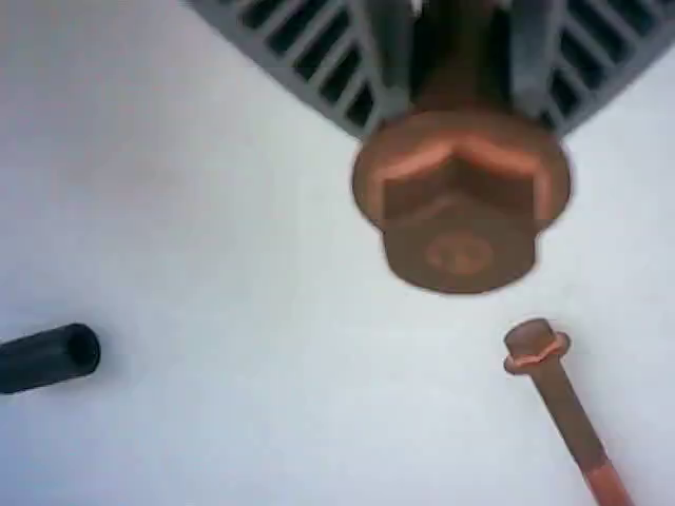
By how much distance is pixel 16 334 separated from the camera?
0.796 feet

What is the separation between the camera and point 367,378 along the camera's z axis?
283 millimetres

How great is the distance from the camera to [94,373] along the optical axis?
246mm

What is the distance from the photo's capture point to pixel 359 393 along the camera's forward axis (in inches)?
11.00

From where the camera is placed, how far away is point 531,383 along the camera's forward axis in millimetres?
311

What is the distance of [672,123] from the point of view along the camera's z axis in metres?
0.353

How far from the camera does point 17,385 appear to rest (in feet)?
0.769
